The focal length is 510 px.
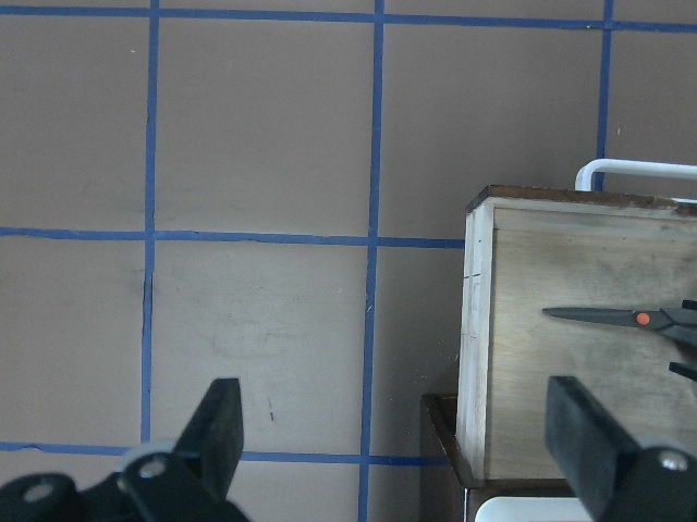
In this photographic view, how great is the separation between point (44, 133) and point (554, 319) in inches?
21.58

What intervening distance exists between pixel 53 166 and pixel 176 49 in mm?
183

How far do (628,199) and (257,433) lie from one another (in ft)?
1.392

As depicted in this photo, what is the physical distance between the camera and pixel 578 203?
0.375 meters

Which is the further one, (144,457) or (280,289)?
(280,289)

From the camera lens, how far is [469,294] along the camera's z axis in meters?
0.422

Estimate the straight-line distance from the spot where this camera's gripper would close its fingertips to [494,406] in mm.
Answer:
297

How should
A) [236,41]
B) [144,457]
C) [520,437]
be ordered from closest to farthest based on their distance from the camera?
[144,457] < [520,437] < [236,41]

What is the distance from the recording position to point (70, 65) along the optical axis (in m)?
0.542

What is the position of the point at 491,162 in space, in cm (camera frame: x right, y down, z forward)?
(14.4, -10.4, 54.4)

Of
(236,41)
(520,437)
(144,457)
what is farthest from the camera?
(236,41)

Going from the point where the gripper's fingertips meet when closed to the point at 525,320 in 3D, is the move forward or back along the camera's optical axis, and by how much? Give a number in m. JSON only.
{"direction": "forward", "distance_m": 0.272}

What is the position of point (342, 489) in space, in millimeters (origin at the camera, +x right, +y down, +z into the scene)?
(-16, 250, 552)

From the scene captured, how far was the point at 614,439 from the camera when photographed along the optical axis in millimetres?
108

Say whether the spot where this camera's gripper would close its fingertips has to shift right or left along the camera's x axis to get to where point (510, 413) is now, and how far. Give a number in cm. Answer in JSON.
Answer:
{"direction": "right", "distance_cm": 11.6}

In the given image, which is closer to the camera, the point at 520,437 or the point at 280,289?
the point at 520,437

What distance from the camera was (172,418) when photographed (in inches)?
21.67

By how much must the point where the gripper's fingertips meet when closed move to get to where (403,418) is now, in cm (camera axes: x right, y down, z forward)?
(3.8, 13.3, 39.1)

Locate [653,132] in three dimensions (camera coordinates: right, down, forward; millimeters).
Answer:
(318, -137, 543)

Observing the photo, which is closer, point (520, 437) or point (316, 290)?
point (520, 437)

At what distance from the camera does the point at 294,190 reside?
0.545 metres

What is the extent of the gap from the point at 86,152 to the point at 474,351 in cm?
44.9

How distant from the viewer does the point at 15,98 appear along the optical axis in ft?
1.780

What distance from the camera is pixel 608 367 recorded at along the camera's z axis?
0.426m

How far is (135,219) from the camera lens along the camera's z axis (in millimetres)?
546

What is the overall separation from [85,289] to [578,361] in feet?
1.630

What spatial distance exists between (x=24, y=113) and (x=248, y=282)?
301 millimetres
